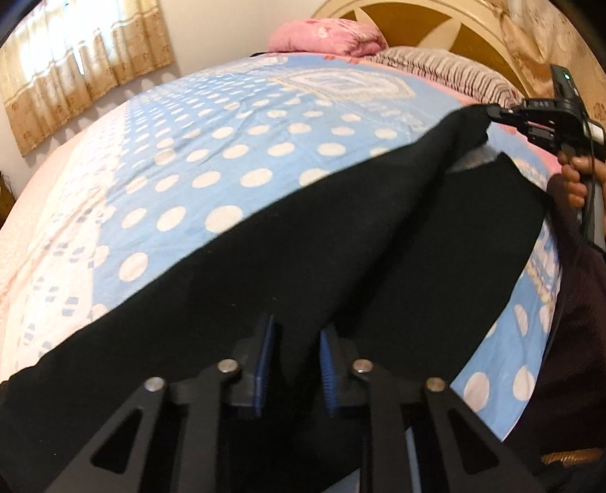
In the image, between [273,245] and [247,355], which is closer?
[247,355]

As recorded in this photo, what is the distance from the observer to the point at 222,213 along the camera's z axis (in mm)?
198

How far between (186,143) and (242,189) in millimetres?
175

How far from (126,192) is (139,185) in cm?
2.0

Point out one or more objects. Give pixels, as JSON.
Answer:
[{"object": "striped pillow", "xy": [440, 68]}, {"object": "pink pillow", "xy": [325, 36]}, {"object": "headboard", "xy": [412, 8]}]

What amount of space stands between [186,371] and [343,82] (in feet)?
2.022

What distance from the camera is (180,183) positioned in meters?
0.237

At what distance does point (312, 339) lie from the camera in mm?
117

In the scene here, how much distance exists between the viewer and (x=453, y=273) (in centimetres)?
14.8

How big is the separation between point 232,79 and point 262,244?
0.709 meters

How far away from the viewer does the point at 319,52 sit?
832 millimetres

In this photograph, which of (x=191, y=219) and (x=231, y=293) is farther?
(x=191, y=219)

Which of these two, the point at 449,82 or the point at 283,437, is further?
the point at 449,82

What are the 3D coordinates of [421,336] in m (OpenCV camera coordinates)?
(0.071, 0.052, 0.124)

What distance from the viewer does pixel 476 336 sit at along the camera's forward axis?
0.121 metres

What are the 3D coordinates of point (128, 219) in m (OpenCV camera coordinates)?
(-0.185, -0.032, 0.209)

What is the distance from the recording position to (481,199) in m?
0.195

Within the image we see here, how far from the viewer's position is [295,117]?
1.068 ft
